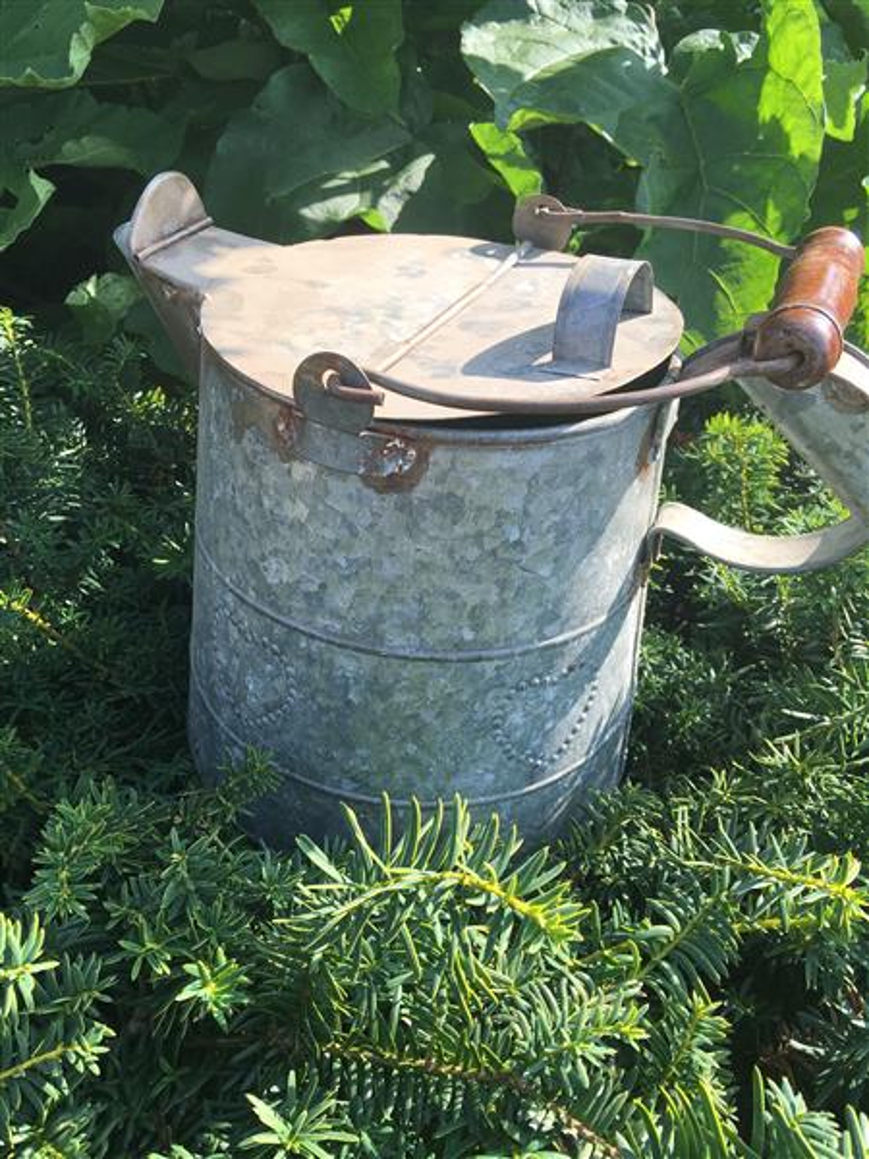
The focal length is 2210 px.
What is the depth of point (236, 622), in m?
0.98
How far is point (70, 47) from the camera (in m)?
1.26
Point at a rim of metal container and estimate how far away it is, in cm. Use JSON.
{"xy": [450, 427], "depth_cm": 90.4}
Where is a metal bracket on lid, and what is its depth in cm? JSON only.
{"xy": [597, 311], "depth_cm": 90.5}
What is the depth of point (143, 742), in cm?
107.4
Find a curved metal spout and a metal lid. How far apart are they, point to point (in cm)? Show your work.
Curved metal spout: at (178, 257), depth ≈ 102.7 cm
Metal lid: at (420, 313), depth ≈ 97.6 cm
Difference across the image ≈ 11.7 cm
Depth difference = 102.7 − 97.6 = 5.1 cm
Straight-line distance = √(difference across the image² + depth difference²) = √(11.7² + 5.1²) = 12.8 cm
